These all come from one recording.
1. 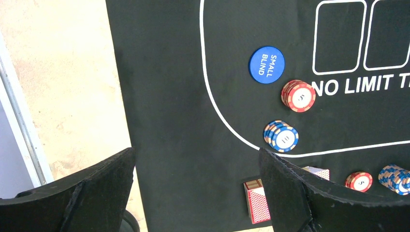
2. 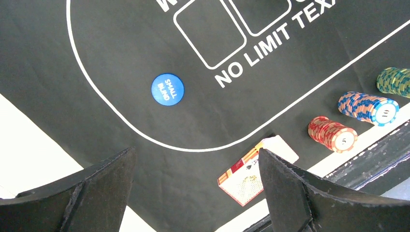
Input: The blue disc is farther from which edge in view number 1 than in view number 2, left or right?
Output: left
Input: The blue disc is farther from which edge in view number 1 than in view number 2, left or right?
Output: left
